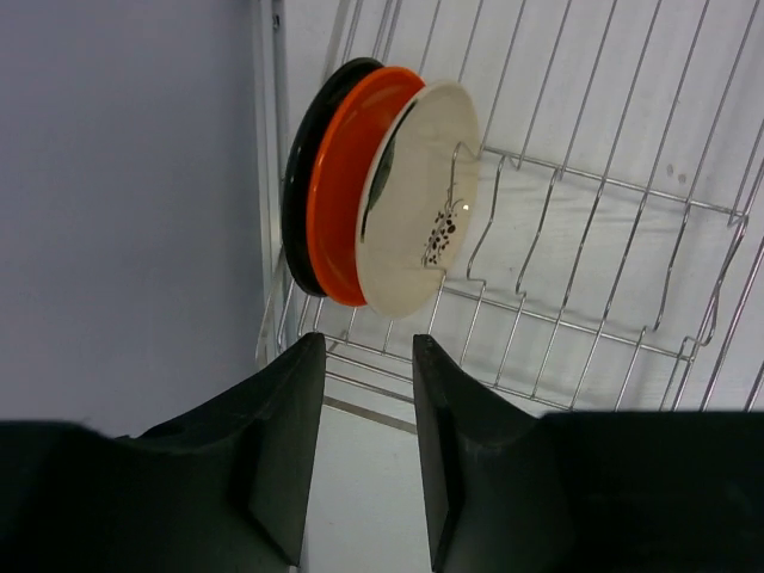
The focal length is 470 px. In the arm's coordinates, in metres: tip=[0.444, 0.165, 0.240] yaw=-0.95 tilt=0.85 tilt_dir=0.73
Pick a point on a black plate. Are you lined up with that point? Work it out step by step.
Black plate: at (303, 152)
Spot straight below the gripper: (405, 309)
Error right in the picture: about -0.043 m
Error up in the picture: about 0.082 m
Picture right, in the arm's axes = (cos(yaw), sin(yaw)) = (cos(-0.95), sin(-0.95)) = (0.582, -0.813)
Picture up, in the arm's axes = (-sin(yaw), cos(yaw)) = (0.813, 0.582)
Move = error right * picture right + error up * picture up = -0.043 * (0.582, -0.813) + 0.082 * (0.813, 0.582) = (0.042, 0.083) m
Target = tip + move = (0.444, 0.165) + (0.042, 0.083) = (0.486, 0.248) m
Length of the move = sqrt(0.042^2 + 0.083^2) = 0.093 m
Lined up (within 0.02 m)? 0.093 >= 0.02, so no
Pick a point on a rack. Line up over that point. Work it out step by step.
Rack: at (609, 262)
Spot straight below the gripper: (405, 309)
Error right in the picture: about 0.151 m
Error up in the picture: about 0.032 m
Picture right, in the arm's axes = (cos(yaw), sin(yaw)) = (cos(-0.95), sin(-0.95)) = (0.582, -0.813)
Picture up, in the arm's axes = (-sin(yaw), cos(yaw)) = (0.813, 0.582)
Move = error right * picture right + error up * picture up = 0.151 * (0.582, -0.813) + 0.032 * (0.813, 0.582) = (0.114, -0.104) m
Target = tip + move = (0.444, 0.165) + (0.114, -0.104) = (0.558, 0.061) m
Length of the move = sqrt(0.114^2 + (-0.104)^2) = 0.154 m
Lined up before moving (within 0.02 m)? 0.154 >= 0.02, so no
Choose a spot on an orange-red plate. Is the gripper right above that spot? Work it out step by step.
Orange-red plate: at (364, 116)
Spot straight below the gripper: (405, 309)
Error right in the picture: about -0.017 m
Error up in the picture: about 0.107 m
Picture right, in the arm's axes = (cos(yaw), sin(yaw)) = (cos(-0.95), sin(-0.95)) = (0.582, -0.813)
Picture up, in the arm's axes = (-sin(yaw), cos(yaw)) = (0.813, 0.582)
Move = error right * picture right + error up * picture up = -0.017 * (0.582, -0.813) + 0.107 * (0.813, 0.582) = (0.077, 0.076) m
Target = tip + move = (0.444, 0.165) + (0.077, 0.076) = (0.521, 0.241) m
Length of the move = sqrt(0.077^2 + 0.076^2) = 0.108 m
Lined up (within 0.02 m)? 0.108 >= 0.02, so no
